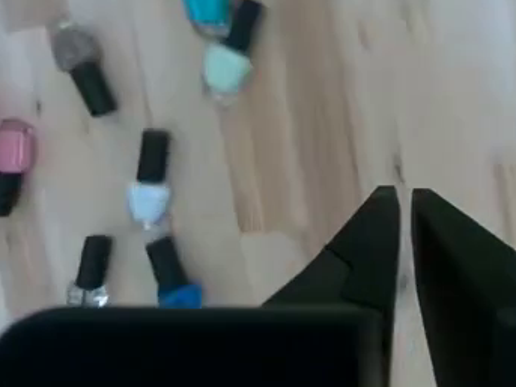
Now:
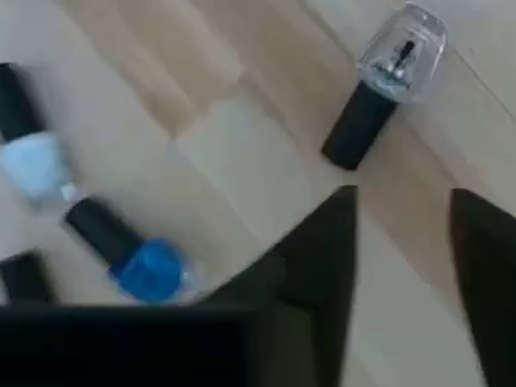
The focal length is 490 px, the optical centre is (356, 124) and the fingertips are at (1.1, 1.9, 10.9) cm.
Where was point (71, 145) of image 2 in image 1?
[174, 203]
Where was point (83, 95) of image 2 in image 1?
[200, 178]
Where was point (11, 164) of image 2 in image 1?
[134, 196]
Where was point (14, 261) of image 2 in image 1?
[98, 240]
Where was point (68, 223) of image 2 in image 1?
[147, 251]
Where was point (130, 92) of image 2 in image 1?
[229, 190]
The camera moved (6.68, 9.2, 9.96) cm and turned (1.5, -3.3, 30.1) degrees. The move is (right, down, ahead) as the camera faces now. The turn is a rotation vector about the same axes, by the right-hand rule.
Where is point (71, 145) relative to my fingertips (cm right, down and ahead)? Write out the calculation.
Same point in image 1: (174, 203)
Lens distortion: small
With the camera's turn undone = (174, 203) rotated by (-1.5, 3.3, -30.1) degrees = (269, 287)
Shift in x = 269 - 71 = 198 px
Pixels from centre = 269 - 356 = -87 px
Depth = (focal length * move right - pixels from centre * move ahead) / shift = (490 * 6.68 - (-87) * 9.96) / 198 = (3273.2 - (-866.52)) / 198 = 4139.72 / 198 = 20.9 cm
Right of the camera = (x - centre x) * depth / focal length = (71 - 356) * 20.9 / 490 = -12.2 cm
Down from the camera = (y - centre y) * depth / focal length = (145 - 124) * 20.9 / 490 = 0.9 cm
Offset = (right, down, depth) - fingertips = (-12.2, 0.9, 20.9) - (1.1, 1.9, 10.9) = (-13.3, -1.0, 10.0) cm
Would the fingertips close on that exact spot? no
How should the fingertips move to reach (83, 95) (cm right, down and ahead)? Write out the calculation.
Same point in image 1: (200, 178)
Lens distortion: small
With the camera's turn undone = (200, 178) rotated by (-1.5, 3.3, -30.1) degrees = (279, 253)
Shift in x = 279 - 83 = 196 px
Pixels from centre = 279 - 356 = -77 px
Depth = (focal length * move right - pixels from centre * move ahead) / shift = (490 * 6.68 - (-77) * 9.96) / 196 = (3273.2 - (-766.92)) / 196 = 4040.12 / 196 = 20.6 cm
Right of the camera = (x - centre x) * depth / focal length = (83 - 356) * 20.6 / 490 = -11.5 cm
Down from the camera = (y - centre y) * depth / focal length = (95 - 124) * 20.6 / 490 = -1.2 cm
Offset = (right, down, depth) - fingertips = (-11.5, -1.2, 20.6) - (1.1, 1.9, 10.9) = (-12.6, -3.1, 9.7) cm
Would the fingertips close on that exact spot? no
